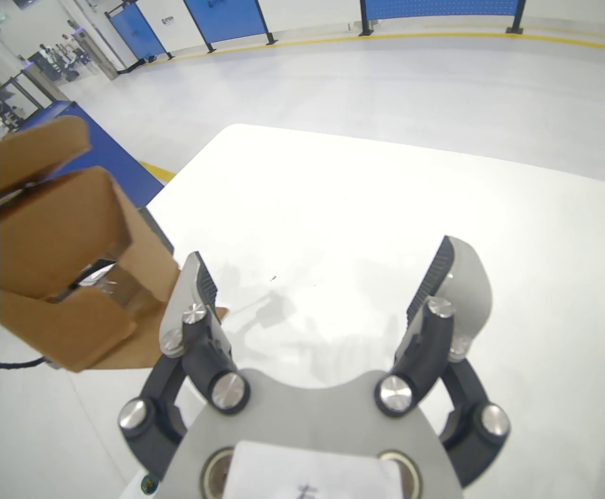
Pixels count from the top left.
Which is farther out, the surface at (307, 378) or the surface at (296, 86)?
Comparing the surface at (296, 86) and the surface at (307, 378), the more distant object is the surface at (296, 86).
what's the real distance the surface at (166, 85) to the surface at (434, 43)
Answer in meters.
Measured point to point, the surface at (166, 85) and the surface at (434, 43) are 3.70 m apart.
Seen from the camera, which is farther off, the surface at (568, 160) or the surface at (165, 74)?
Of the surface at (568, 160) and the surface at (165, 74), the more distant from the viewpoint is the surface at (165, 74).
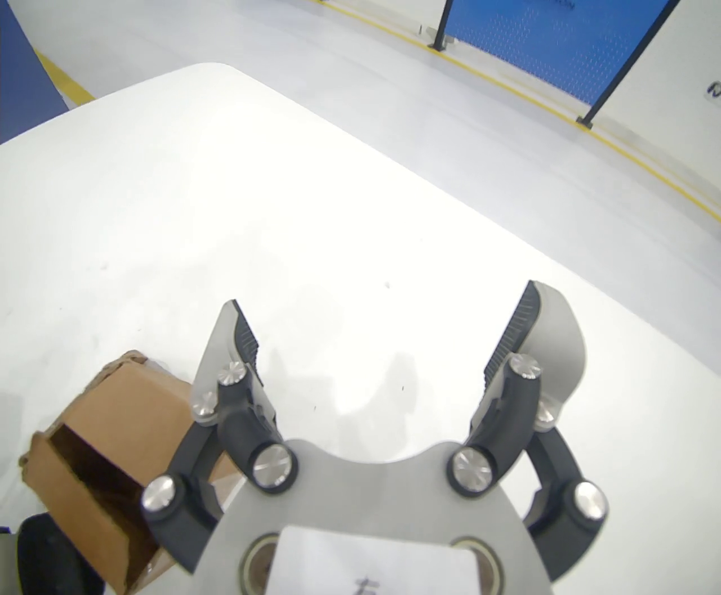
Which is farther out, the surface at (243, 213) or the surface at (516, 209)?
Comparing the surface at (516, 209) and the surface at (243, 213), the more distant object is the surface at (516, 209).
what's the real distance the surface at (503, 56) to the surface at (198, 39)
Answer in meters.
Measured point to point, the surface at (503, 56) and the surface at (198, 39) are 2.47 m apart.
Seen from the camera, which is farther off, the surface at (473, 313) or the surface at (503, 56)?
Of the surface at (473, 313) and the surface at (503, 56), the more distant from the viewpoint is the surface at (503, 56).
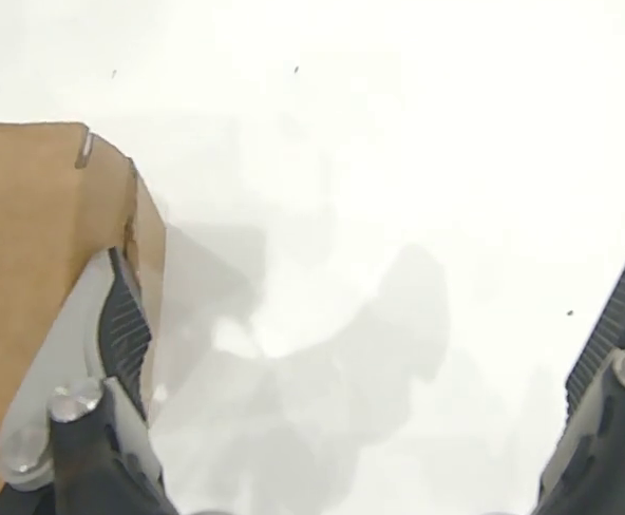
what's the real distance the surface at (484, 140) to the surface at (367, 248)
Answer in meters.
Measured point to point, the surface at (484, 140) and the surface at (367, 248) are 0.08 m apart.
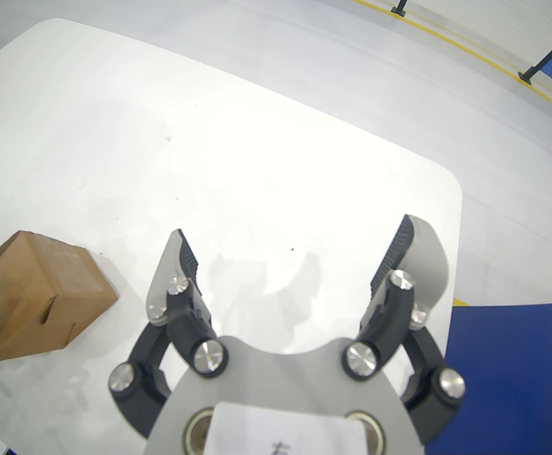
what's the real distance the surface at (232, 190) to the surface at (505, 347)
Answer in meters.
Measured point to point, the surface at (232, 190) and the surface at (505, 347) are 0.40 m apart.
